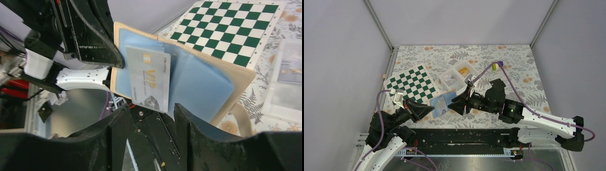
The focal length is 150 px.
Question: the card holder at pixel (201, 83) less than 14 centimeters from the end effector fingertips
Return a boolean.
Answer: True

